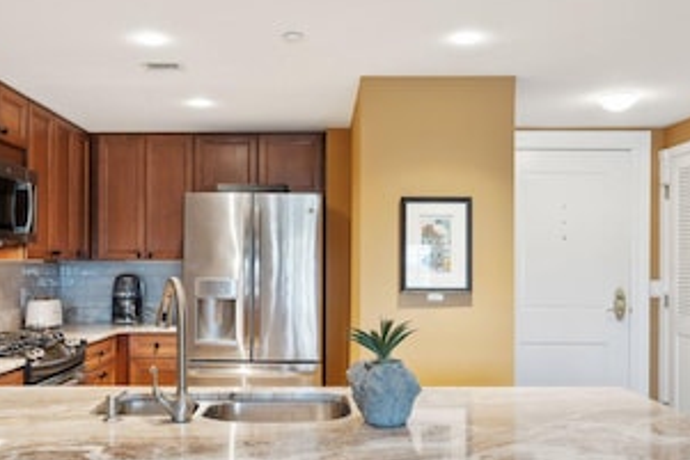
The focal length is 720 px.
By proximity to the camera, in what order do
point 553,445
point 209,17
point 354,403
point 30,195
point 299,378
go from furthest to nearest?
point 299,378 → point 30,195 → point 209,17 → point 354,403 → point 553,445

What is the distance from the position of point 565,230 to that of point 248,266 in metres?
2.14

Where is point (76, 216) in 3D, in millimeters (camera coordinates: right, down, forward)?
(-1781, -85, 4727)

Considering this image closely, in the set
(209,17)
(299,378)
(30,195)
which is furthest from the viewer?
(299,378)

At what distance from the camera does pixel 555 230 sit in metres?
4.93

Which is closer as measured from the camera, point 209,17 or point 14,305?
point 209,17

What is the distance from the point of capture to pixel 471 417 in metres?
1.94

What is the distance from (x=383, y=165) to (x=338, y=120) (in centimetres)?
120

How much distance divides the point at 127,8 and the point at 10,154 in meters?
1.54

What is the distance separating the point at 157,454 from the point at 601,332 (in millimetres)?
4031

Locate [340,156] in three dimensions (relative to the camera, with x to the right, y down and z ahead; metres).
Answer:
(-0.04, -0.49, 4.98)

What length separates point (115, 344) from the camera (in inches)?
178

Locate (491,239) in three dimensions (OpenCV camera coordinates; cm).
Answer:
(71, 5, 357)

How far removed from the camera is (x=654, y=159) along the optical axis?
500cm

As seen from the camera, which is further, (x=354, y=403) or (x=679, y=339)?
(x=679, y=339)

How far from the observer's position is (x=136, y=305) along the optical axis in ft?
16.8

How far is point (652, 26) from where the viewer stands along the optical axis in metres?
2.94

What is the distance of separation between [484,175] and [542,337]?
176cm

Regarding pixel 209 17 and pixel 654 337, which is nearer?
pixel 209 17

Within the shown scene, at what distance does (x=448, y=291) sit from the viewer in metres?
3.55

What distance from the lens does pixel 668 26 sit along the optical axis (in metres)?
2.95

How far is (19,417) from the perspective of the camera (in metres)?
1.84

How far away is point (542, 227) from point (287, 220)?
1.74 metres
